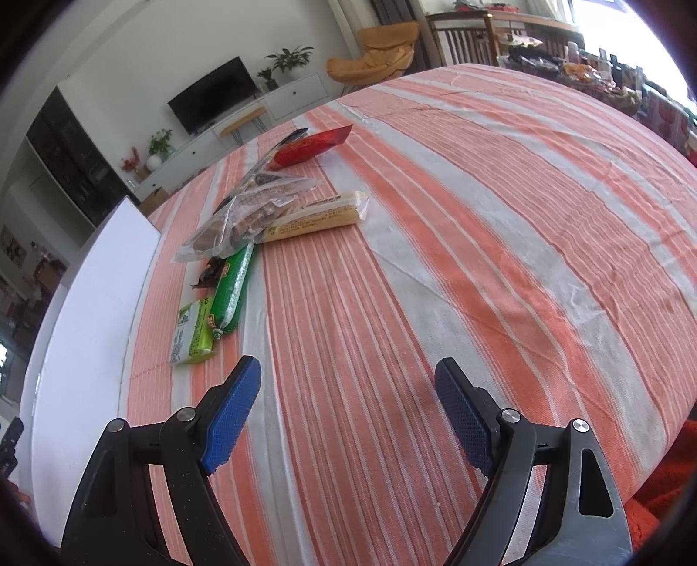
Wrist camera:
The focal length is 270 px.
[request] Which is closer to the camera if you compare the striped table located at x=500, y=209 and the surface at x=383, y=517?
[reply] the surface at x=383, y=517
[request] Need depth of the surface at x=491, y=194 from the camera.
[reply] 17.5 centimetres
[request] Distance of the surface at x=330, y=336 from the lens?
[reply] 15.6 centimetres
